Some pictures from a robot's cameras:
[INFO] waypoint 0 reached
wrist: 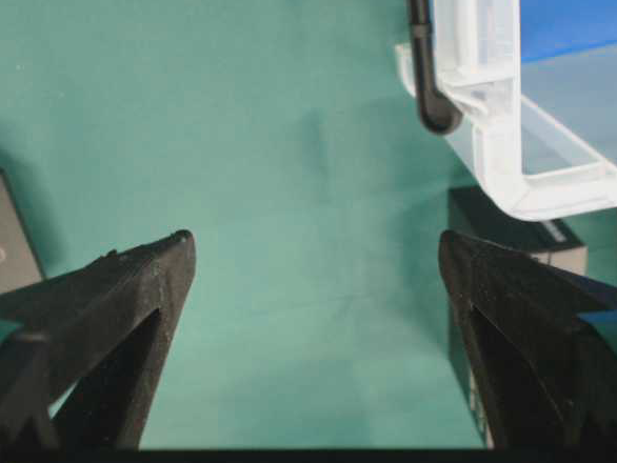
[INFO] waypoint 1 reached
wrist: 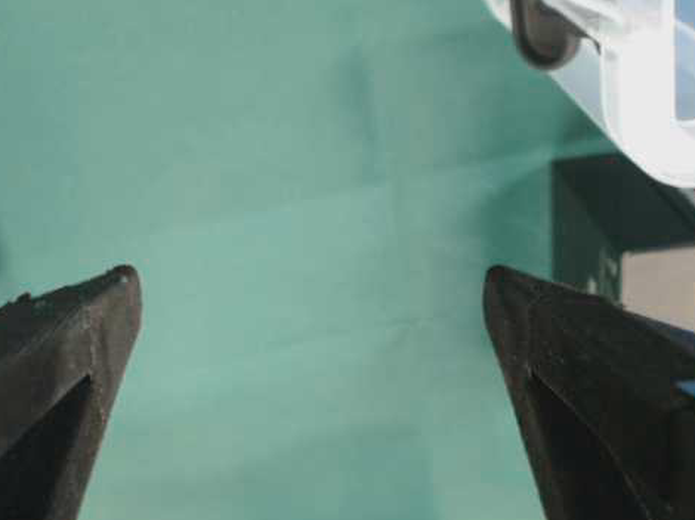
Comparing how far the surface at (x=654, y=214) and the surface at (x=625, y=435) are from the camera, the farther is the surface at (x=654, y=214).
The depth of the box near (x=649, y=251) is 348 millimeters.
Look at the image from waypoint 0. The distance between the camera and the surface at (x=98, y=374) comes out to 135 millimeters.
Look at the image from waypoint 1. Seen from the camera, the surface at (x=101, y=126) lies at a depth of 384 millimeters.
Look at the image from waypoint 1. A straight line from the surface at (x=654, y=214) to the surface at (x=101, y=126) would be 223 millimeters long.
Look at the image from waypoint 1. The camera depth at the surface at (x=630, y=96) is 238 millimeters.
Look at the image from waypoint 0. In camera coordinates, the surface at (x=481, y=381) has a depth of 136 millimeters.
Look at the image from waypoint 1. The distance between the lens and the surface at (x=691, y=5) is 335 millimeters.
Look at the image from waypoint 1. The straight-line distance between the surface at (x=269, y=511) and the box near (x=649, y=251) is 251 millimeters.
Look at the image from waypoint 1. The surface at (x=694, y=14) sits 328 millimeters from the camera.
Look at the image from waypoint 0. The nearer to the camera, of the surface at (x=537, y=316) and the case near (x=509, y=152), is the surface at (x=537, y=316).
